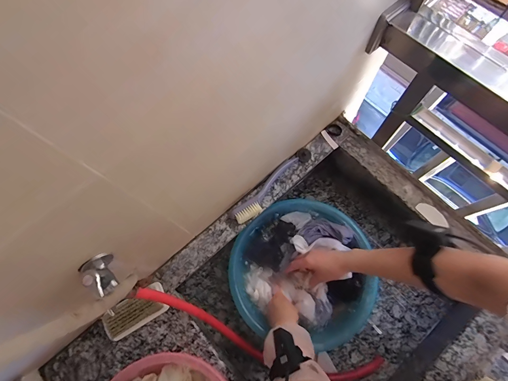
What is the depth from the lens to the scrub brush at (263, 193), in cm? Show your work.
Edge pixels: (235, 218), (298, 159)
Actual size across the line of sight ≈ 21.1 cm
Size in the image = √((298 - 235)² + (218 - 159)²) = 86 px
Focal length ≈ 280 px
Distance = focal length × actual size / size in the image = 280 × 21.1 / 86 = 68.7 cm
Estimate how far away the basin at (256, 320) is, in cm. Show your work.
Edge pixels: (317, 201), (317, 351)
Actual size across the line of sight ≈ 38.6 cm
Size in the image = 351 - 201 = 150 px
Distance = focal length × actual size / size in the image = 280 × 38.6 / 150 = 72.1 cm
